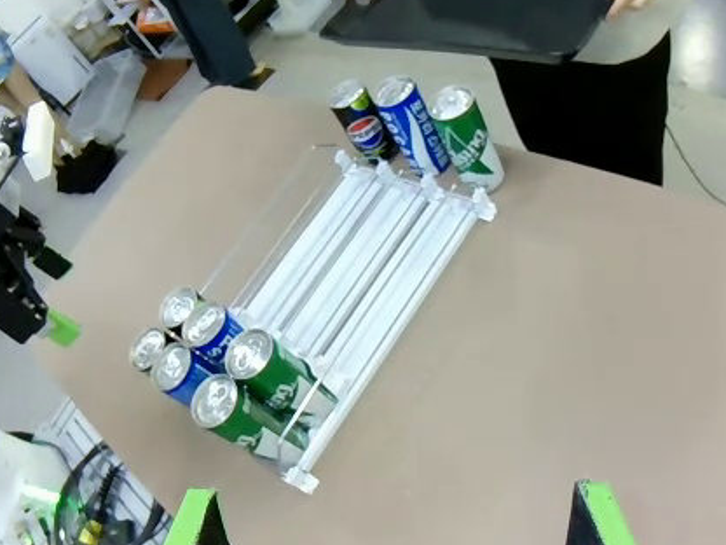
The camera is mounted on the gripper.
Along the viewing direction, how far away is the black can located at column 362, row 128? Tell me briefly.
Somewhere near 79.0 centimetres.
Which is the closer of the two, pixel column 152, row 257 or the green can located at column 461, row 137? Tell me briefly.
The green can located at column 461, row 137, by the look of it.
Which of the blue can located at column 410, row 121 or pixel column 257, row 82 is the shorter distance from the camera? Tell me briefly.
It looks like the blue can located at column 410, row 121 is nearer.
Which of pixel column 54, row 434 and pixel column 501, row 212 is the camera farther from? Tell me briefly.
Pixel column 54, row 434 is farther.
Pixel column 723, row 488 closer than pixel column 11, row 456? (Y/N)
Y
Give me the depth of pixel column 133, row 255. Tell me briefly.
Looks like 99.8 centimetres.
